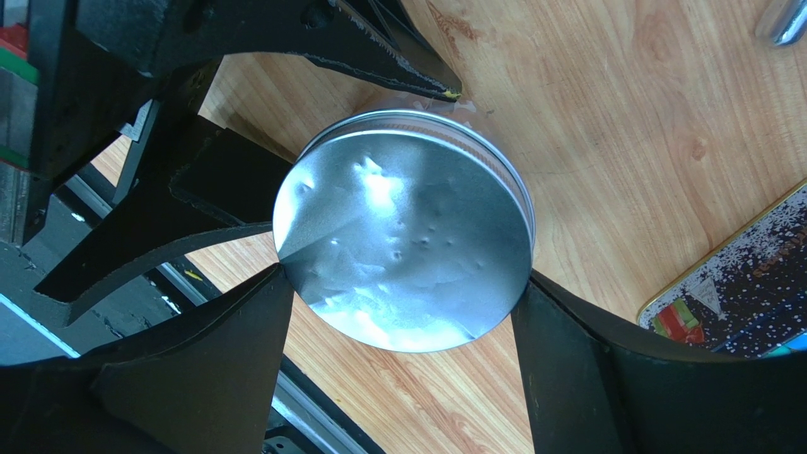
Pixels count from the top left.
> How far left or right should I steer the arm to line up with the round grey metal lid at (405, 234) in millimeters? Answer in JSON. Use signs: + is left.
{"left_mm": -3}
